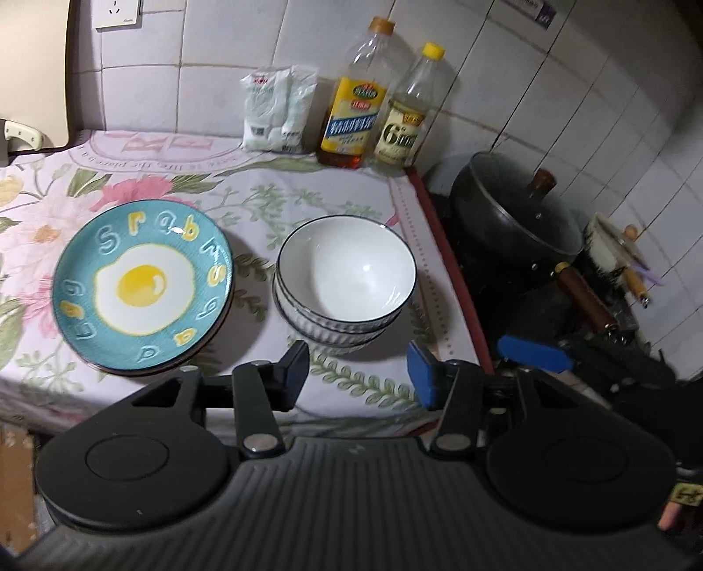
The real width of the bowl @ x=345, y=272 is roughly 12.0 centimeters.
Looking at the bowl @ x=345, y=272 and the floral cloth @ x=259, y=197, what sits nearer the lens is the bowl.
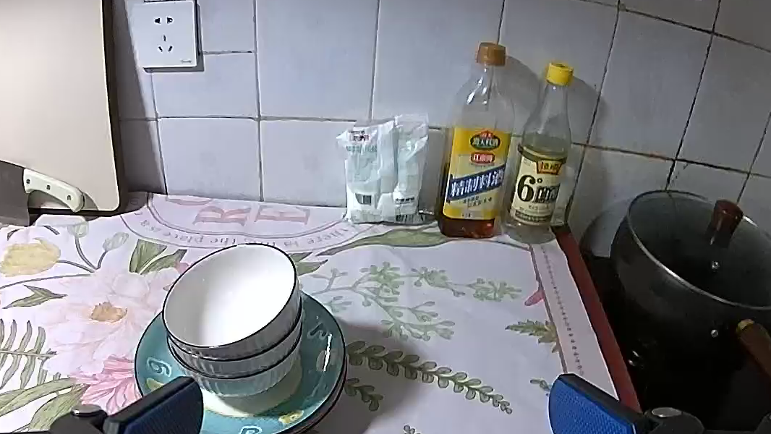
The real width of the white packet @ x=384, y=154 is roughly 10.4 centimeters.
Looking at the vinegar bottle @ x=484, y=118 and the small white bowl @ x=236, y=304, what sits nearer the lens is the small white bowl.
